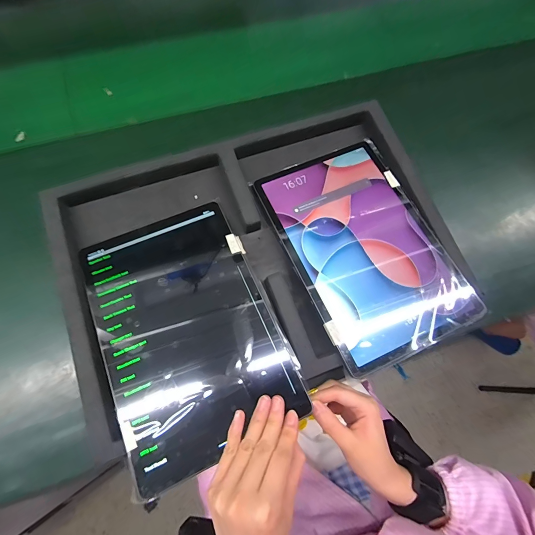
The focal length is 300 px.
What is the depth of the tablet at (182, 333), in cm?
30.9
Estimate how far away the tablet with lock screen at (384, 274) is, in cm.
35.5
